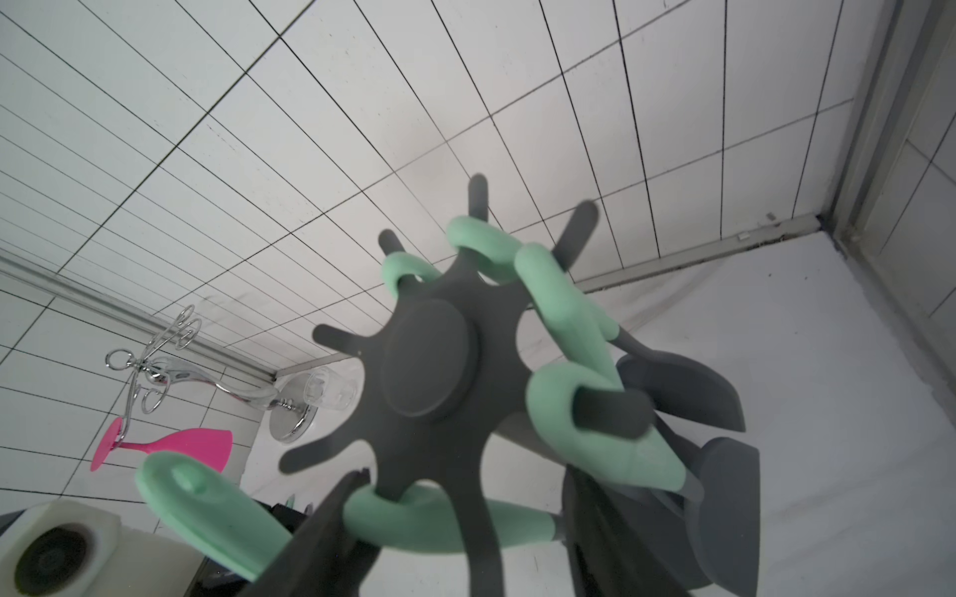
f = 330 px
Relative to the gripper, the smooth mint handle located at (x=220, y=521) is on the left.
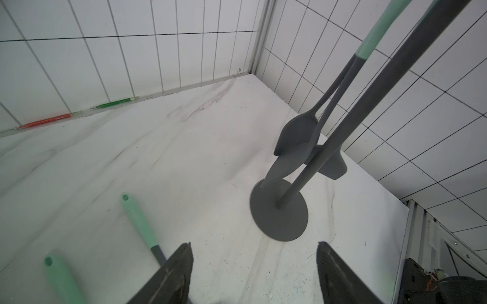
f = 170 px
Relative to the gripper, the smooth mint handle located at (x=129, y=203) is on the left.
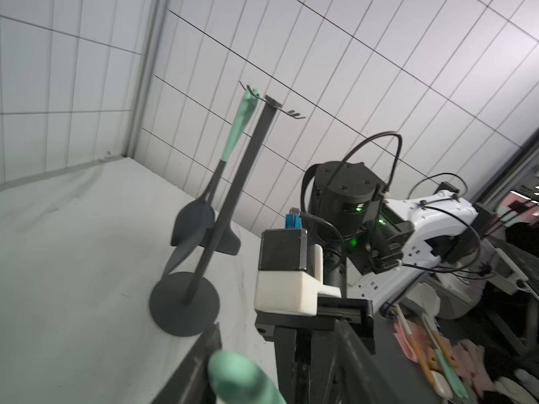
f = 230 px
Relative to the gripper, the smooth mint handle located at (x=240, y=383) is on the left.
